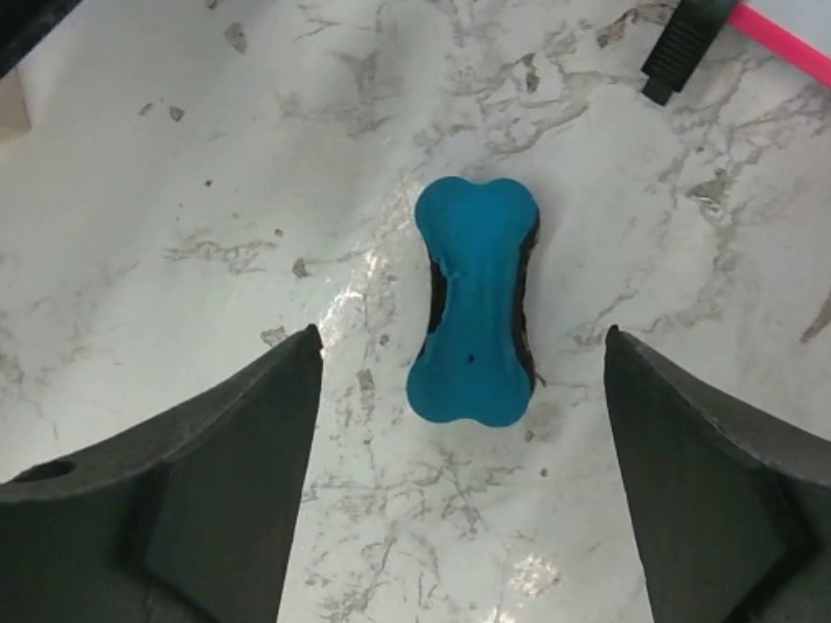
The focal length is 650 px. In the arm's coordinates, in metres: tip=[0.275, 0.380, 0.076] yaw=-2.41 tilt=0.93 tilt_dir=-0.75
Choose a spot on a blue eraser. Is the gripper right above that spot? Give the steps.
Blue eraser: at (470, 371)
Spot straight below the gripper: (479, 335)
Offset right in the picture ~ -0.004 m
Offset up in the picture ~ -0.010 m
Picture right, in the arm's axes = (cos(yaw), sin(yaw)) = (cos(-2.41), sin(-2.41)) = (-0.744, -0.668)
Picture up, in the arm's axes = (-sin(yaw), cos(yaw)) = (0.668, -0.744)
Move = offset right * picture right + offset up * picture up = -0.004 * (-0.744, -0.668) + (-0.010) * (0.668, -0.744) = (-0.004, 0.010) m
Goal = tip + move = (0.275, 0.380) + (-0.004, 0.010) = (0.271, 0.390) m
Distance to move = sqrt((-0.004)**2 + 0.010**2) = 0.011 m
Lined up (within 0.02 m)? 0.011 < 0.02, so yes
